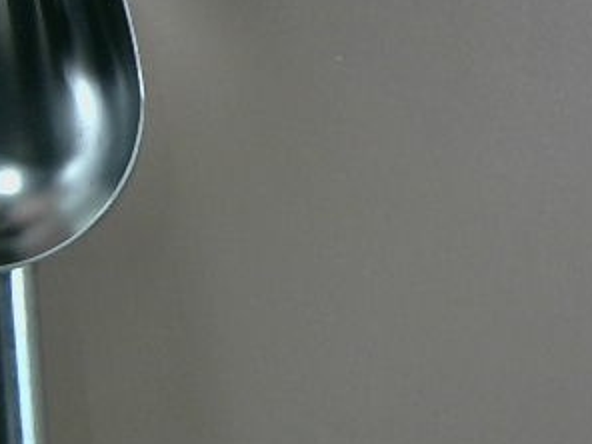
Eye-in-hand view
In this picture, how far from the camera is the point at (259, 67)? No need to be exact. 13 in
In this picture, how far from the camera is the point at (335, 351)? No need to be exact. 13 in
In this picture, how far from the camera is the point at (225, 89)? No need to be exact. 13 in
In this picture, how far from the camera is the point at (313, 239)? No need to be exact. 13 in
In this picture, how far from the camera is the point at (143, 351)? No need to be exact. 14 in
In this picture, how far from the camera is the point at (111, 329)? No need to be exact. 14 in
